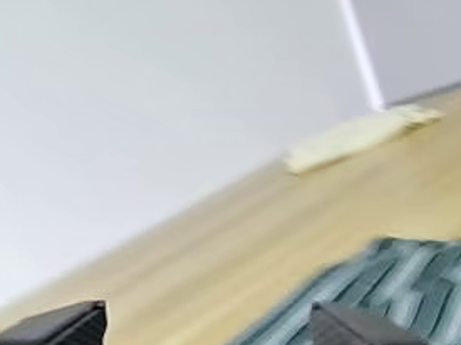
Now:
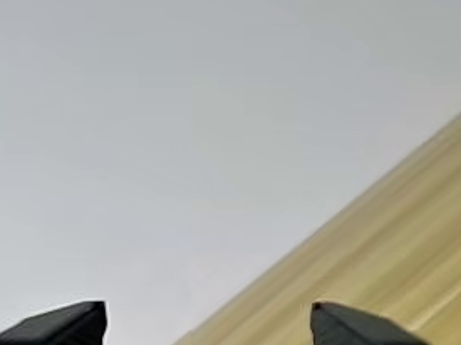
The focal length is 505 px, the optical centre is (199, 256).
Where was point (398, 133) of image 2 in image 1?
[224, 162]
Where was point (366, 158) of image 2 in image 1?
[194, 177]
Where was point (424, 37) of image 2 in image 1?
[258, 87]
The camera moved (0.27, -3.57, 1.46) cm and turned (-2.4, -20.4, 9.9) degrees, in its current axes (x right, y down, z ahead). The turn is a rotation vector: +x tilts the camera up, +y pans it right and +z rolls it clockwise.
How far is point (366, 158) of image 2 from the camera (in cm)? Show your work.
In image 1: (194, 177)
Lens distortion: small
With the camera's turn undone = (194, 177) rotated by (2.4, 20.4, -9.9) degrees = (364, 136)
Parallax in y = 136 − 158 = -22 px
Pixels from centre = 136 − 256 = -120 px
Depth = (focal length × move down − pixels from centre × move ahead) / parallax = (505 × (-3.57) − (-120) × 1.46) / (-22) = (-1802.85 − (-175.2)) / (-22) = -1627.65 / (-22) = 74.0 cm
